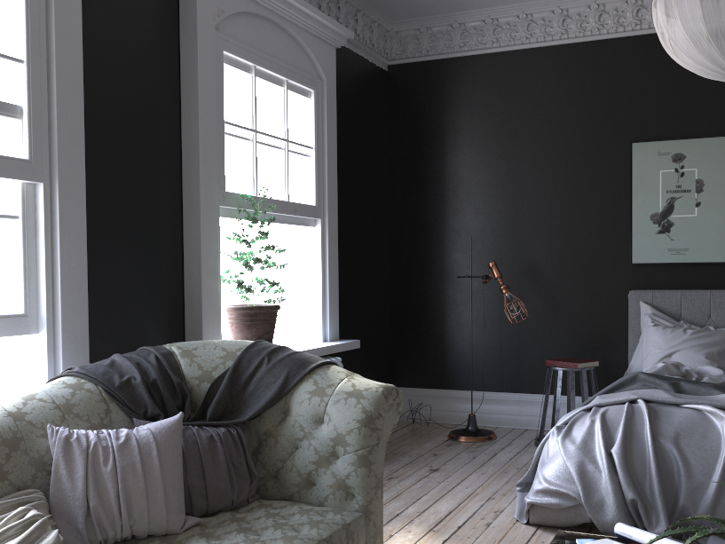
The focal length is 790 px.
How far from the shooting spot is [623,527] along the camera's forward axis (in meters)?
2.25

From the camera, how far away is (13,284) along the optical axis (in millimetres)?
3756

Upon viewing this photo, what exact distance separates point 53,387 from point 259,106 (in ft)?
9.37

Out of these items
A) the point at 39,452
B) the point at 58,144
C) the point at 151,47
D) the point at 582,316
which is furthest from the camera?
the point at 582,316

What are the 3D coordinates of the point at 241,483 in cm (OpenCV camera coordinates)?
(-53, 93, 345)

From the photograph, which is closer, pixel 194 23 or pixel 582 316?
pixel 194 23

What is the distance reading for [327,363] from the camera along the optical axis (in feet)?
12.5

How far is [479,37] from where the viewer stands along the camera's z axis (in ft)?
24.3

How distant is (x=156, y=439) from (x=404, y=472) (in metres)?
2.92

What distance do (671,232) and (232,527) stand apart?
4960 mm

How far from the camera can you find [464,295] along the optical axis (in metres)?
7.52

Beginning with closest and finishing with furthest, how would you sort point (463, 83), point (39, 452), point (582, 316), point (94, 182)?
point (39, 452)
point (94, 182)
point (582, 316)
point (463, 83)

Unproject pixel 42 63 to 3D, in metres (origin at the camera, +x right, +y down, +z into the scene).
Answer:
(-1.51, -0.98, 3.83)

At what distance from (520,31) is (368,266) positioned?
257 cm

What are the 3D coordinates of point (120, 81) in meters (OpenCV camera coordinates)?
(-1.34, -1.05, 4.46)

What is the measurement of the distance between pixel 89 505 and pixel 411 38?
5915 mm

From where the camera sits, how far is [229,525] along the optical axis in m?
3.14

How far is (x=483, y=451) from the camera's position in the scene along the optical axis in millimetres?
6345

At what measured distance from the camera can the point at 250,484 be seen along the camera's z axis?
3.49 metres

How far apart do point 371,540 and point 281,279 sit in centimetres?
344

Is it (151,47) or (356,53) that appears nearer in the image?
(151,47)

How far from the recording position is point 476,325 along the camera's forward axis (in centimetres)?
747

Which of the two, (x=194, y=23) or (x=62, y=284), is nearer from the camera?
(x=62, y=284)
